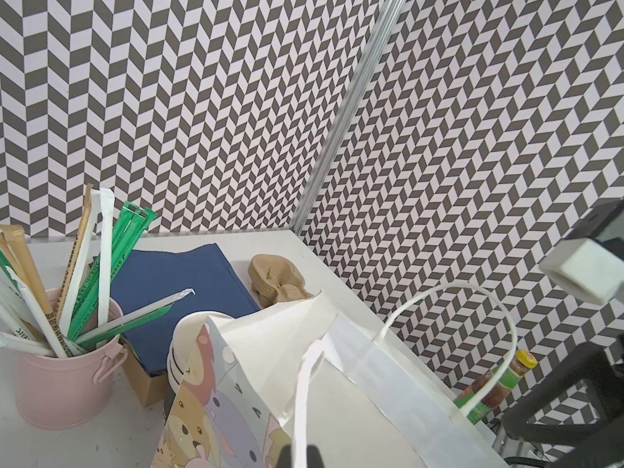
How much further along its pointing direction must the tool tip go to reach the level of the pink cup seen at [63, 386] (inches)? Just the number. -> 6.9
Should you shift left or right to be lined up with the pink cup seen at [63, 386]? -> left
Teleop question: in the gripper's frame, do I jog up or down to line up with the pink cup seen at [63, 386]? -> down
